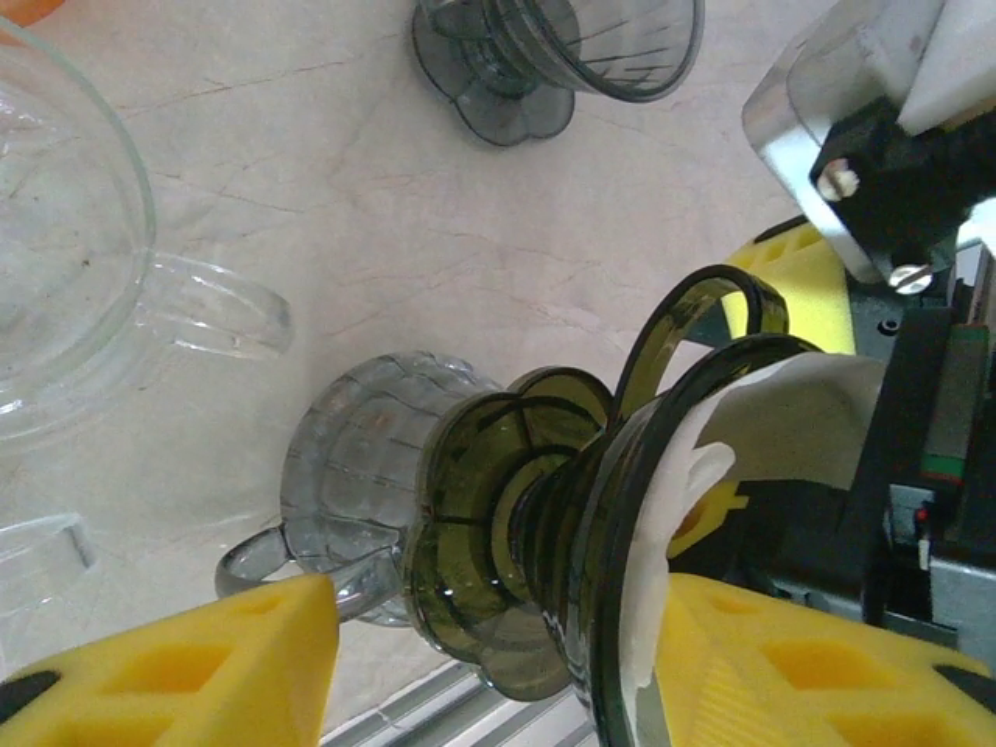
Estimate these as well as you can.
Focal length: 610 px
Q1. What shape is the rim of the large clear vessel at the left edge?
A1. Round.

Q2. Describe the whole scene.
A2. A robot gripper is positioned over a pale, veined surface holding several pieces of glassware. Near the centre, an olive-tinted glass dripper with a white paper filter sits on a clear glass vessel with a handle, while a grey-tinted glass piece stands at the top and a large clear handled vessel is at the left. More robot hardware, with black, metal and yellow parts, is visible on the right.

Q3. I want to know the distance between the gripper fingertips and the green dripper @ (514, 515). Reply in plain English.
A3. From the fingertips, the distance to the green dripper @ (514, 515) comes to 3.0 inches.

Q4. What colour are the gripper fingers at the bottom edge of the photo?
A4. The gripper fingers are yellow.

